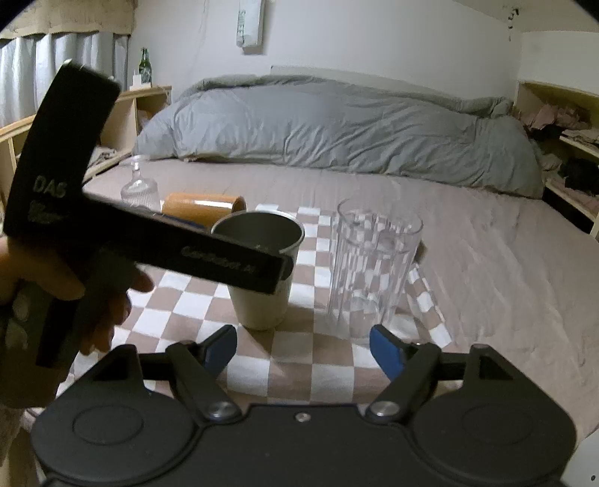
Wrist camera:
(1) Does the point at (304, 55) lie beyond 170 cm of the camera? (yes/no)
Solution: No.
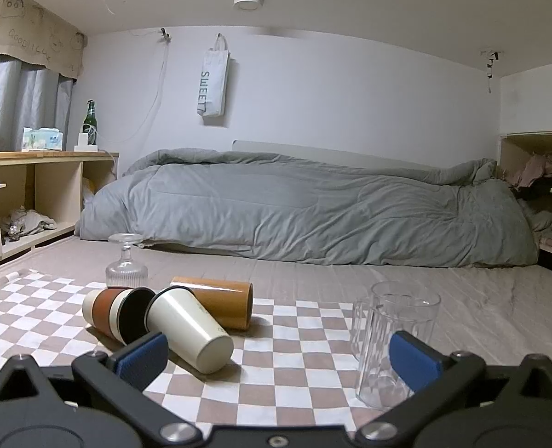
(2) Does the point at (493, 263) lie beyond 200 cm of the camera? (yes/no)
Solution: No.
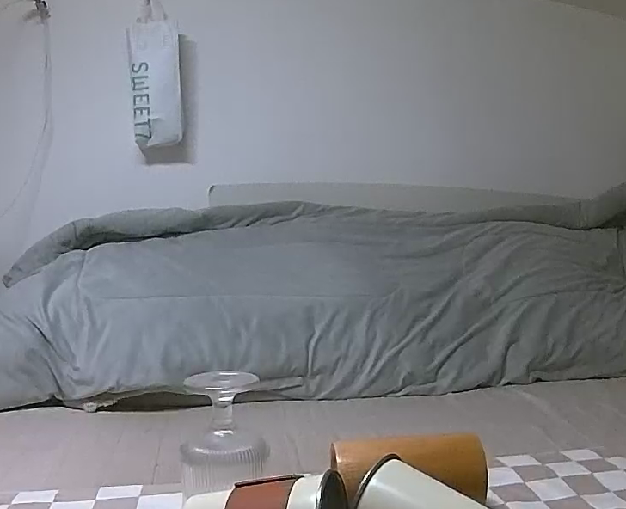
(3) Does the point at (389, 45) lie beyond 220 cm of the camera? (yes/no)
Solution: No.
